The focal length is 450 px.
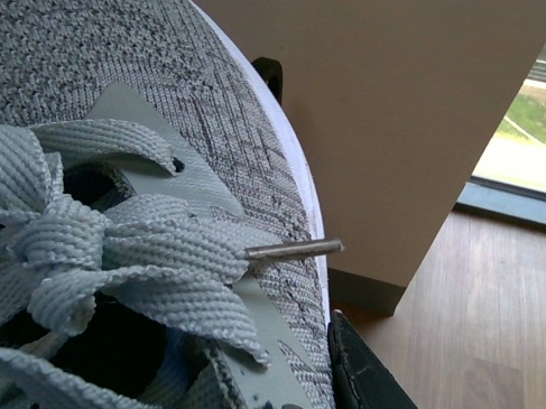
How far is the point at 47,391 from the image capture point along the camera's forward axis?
63 millimetres

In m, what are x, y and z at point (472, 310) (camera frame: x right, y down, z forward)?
(0.358, 0.191, 0.778)

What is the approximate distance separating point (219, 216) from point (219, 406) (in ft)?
0.119

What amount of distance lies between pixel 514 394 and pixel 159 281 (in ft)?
2.594

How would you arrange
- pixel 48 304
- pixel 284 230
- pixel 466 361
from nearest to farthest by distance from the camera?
pixel 48 304
pixel 284 230
pixel 466 361

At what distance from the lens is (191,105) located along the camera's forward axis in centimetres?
10.3

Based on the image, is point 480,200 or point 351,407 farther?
point 480,200

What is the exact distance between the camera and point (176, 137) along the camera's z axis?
9.6cm

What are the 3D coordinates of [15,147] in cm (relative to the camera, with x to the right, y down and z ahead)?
(-4.2, -0.9, 7.5)

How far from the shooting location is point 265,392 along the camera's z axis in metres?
0.066

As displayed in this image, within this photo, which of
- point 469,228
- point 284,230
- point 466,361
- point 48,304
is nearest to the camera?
point 48,304

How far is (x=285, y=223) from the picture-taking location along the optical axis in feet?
0.319

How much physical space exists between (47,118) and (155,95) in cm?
2.3

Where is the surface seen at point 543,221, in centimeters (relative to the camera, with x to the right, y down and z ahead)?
(56.2, 3.5, 90.5)

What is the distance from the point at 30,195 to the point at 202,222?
0.028 m

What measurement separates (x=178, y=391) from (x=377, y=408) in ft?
0.101

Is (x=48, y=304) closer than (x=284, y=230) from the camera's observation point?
Yes

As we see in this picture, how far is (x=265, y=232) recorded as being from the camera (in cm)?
9.1

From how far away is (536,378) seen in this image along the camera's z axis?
0.703m

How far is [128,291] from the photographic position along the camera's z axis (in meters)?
0.065

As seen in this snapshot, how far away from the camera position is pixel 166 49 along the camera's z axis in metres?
0.109

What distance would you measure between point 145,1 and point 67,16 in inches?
0.75

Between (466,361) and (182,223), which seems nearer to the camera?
(182,223)
